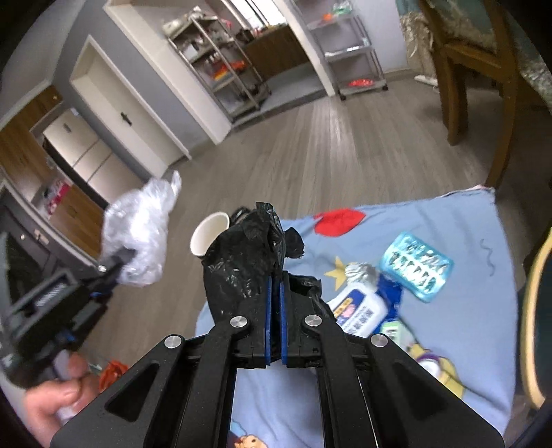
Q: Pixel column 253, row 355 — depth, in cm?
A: 6.4cm.
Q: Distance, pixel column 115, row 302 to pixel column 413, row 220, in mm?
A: 1786mm.
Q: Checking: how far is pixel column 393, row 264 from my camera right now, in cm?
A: 25.6cm.
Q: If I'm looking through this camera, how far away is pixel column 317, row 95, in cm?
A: 145.3cm.
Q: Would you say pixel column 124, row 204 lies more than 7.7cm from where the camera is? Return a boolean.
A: True
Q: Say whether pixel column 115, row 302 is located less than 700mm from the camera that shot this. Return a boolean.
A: False
